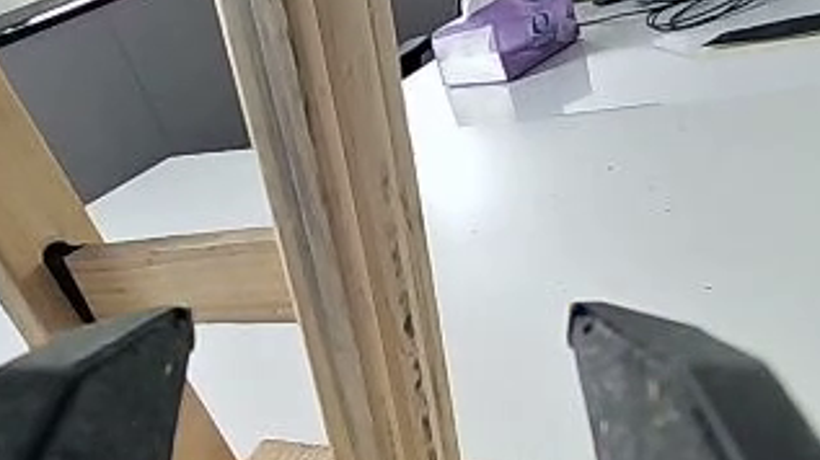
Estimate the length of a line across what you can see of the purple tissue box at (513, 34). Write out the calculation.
Real size ≈ 14.7 cm
Opposite edges: (441, 70), (573, 5)
Apparent size = √((573 - 441)² + (70 - 5)²) = 147 px
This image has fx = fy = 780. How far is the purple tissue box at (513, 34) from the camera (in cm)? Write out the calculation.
Depth = focal length × real size / apparent size = 780 × 14.7 / 147 = 78.0 cm
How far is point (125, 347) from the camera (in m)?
0.086
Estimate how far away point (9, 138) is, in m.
0.244
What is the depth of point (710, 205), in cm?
41.5
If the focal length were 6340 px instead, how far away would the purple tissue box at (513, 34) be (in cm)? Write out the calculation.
Depth = focal length × real size / apparent size = 6340 × 14.7 / 147 = 634.0 cm
